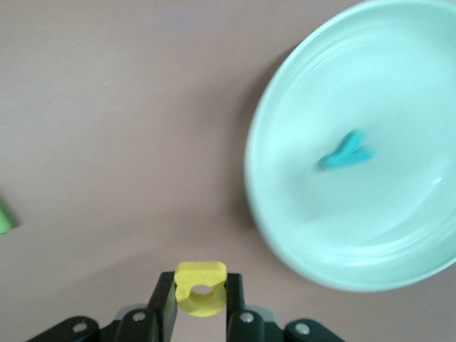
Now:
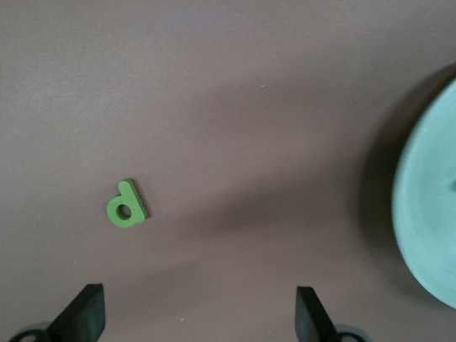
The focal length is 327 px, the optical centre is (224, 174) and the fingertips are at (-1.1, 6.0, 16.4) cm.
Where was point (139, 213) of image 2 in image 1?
[4, 224]
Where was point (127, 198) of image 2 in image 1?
out of view
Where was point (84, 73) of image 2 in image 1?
out of view
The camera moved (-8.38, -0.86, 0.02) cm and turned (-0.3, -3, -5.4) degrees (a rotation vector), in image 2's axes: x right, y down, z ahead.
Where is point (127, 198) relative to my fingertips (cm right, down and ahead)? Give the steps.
Match in image 1: out of view, so can't triangulate
Depth by eye ≈ 22.5 cm
Right of the camera = (x - centre x) * depth / focal length = (127 - 224) * 22.5 / 327 = -6.7 cm
Down from the camera = (y - centre y) * depth / focal length = (198 - 174) * 22.5 / 327 = 1.7 cm
From the fingertips = (right, down, depth) - fingertips = (-6.7, 1.7, 22.5) - (-1.1, 6.0, 16.4) = (-5.6, -4.3, 6.1) cm
Between the fingers? no
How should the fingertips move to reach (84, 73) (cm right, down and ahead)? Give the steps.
Match in image 1: out of view, so can't triangulate
Depth by eye ≈ 21.1 cm
Right of the camera = (x - centre x) * depth / focal length = (84 - 224) * 21.1 / 327 = -9.0 cm
Down from the camera = (y - centre y) * depth / focal length = (73 - 174) * 21.1 / 327 = -6.5 cm
From the fingertips = (right, down, depth) - fingertips = (-9.0, -6.5, 21.1) - (-1.1, 6.0, 16.4) = (-7.9, -12.5, 4.7) cm
Between the fingers? no
